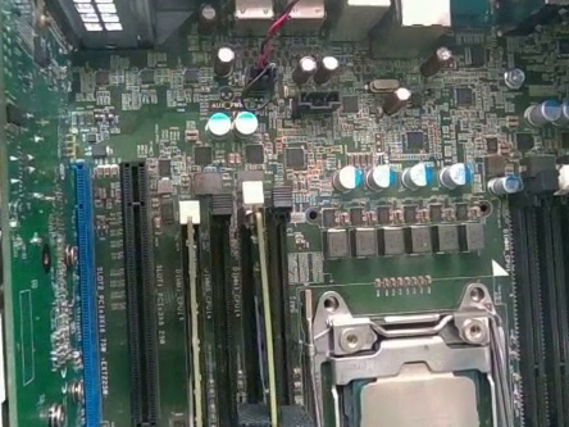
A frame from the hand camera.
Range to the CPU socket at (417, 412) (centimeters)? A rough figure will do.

18cm.

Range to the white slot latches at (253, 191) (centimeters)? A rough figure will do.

17cm.

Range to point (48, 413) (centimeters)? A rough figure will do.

12cm.

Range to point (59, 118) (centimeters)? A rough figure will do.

15cm.

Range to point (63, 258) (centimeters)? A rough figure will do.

14cm.

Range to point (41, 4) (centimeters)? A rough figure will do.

13cm.

